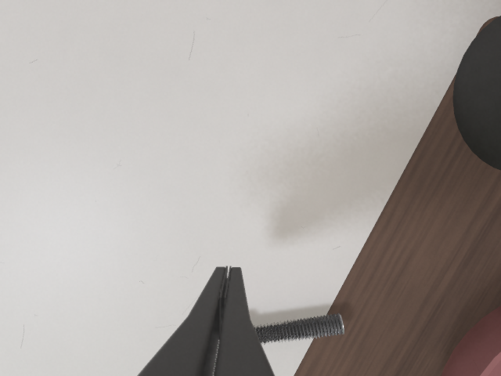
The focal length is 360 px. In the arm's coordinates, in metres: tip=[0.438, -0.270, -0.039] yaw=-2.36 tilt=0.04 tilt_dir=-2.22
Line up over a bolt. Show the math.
Bolt: at (302, 329)
Where the gripper would land: (231, 250)
Gap right in the picture ≈ 0.040 m
Gap up in the picture ≈ -0.039 m
Picture right, in the arm's axes = (cos(yaw), sin(yaw)) = (cos(-2.36), sin(-2.36)) = (-0.710, -0.704)
Picture up, in the arm's axes = (-sin(yaw), cos(yaw)) = (0.704, -0.710)
Move = gap right × picture right + gap up × picture up = 0.040 × (-0.710, -0.704) + (-0.039) × (0.704, -0.710) = (-0.056, 0.000) m
New position = tip + move = (0.438, -0.270) + (-0.056, 0.000) = (0.382, -0.270) m
Distance to move = √((-0.056)² + 0.000²) = 0.056 m
Lined up to begin with (within 0.02 m)? 0.056 ≥ 0.02, so no
